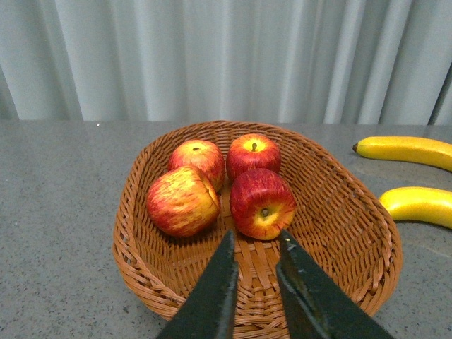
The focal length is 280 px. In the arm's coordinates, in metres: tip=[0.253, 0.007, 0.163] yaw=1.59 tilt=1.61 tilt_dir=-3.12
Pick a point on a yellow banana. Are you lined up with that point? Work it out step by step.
Yellow banana: at (412, 203)
Where the gripper would land if lowered vertically: below the image
Gap right in the image ≈ 0.211 m
Gap up in the image ≈ 0.194 m
Image right, in the arm's axes = (cos(yaw), sin(yaw)) = (cos(1.59), sin(1.59)) = (-0.019, 1.000)
Image up, in the arm's axes = (-sin(yaw), cos(yaw)) = (-1.000, -0.019)
Move = gap right × image right + gap up × image up = 0.211 × (-0.019, 1.000) + 0.194 × (-1.000, -0.019) = (-0.198, 0.207) m
Goal = tip + move = (0.253, 0.007) + (-0.198, 0.207) = (0.055, 0.214) m
Distance to move = √((-0.198)² + 0.207²) = 0.286 m
Lined up (within 0.02 m)? 0.286 ≥ 0.02, so no
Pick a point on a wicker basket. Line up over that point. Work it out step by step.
Wicker basket: at (341, 224)
Where the gripper would land if lowered vertically: below the image
Gap right in the image ≈ 0.109 m
Gap up in the image ≈ 0.145 m
Image right, in the arm's axes = (cos(yaw), sin(yaw)) = (cos(1.59), sin(1.59)) = (-0.019, 1.000)
Image up, in the arm's axes = (-sin(yaw), cos(yaw)) = (-1.000, -0.019)
Move = gap right × image right + gap up × image up = 0.109 × (-0.019, 1.000) + 0.145 × (-1.000, -0.019) = (-0.147, 0.106) m
Goal = tip + move = (0.253, 0.007) + (-0.147, 0.106) = (0.106, 0.113) m
Distance to move = √((-0.147)² + 0.106²) = 0.181 m
Already lined up (within 0.02 m)? 0.181 ≥ 0.02, so no
